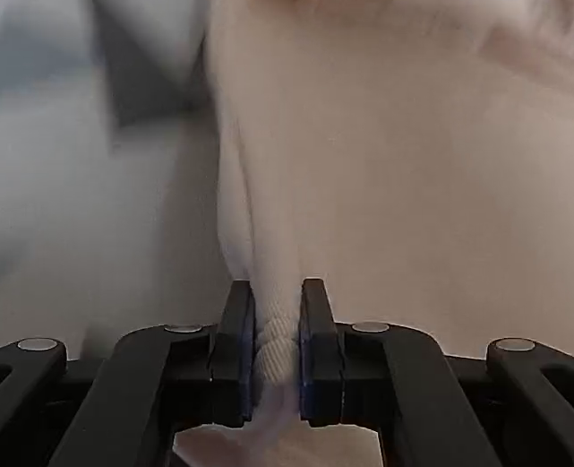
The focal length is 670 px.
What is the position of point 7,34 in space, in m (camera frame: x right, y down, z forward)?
(-0.137, -0.094, 0.298)

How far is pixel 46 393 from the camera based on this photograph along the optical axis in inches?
3.44

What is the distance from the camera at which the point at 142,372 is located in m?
0.09

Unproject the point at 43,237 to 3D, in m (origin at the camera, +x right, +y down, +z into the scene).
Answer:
(-0.093, 0.003, 0.247)

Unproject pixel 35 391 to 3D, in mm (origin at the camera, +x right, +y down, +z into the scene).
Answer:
(-34, 22, 85)

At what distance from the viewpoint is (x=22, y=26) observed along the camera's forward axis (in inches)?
11.97

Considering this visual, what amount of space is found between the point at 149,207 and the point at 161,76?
0.08 metres

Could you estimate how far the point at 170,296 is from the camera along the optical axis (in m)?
0.25

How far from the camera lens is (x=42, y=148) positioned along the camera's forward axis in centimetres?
26.9

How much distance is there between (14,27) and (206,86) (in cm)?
10.2

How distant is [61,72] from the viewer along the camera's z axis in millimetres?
295

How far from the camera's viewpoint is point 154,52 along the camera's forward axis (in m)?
0.32

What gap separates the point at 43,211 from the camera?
0.25 metres

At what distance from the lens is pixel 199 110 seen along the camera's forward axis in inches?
12.00

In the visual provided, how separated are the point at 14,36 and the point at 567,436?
0.30 m
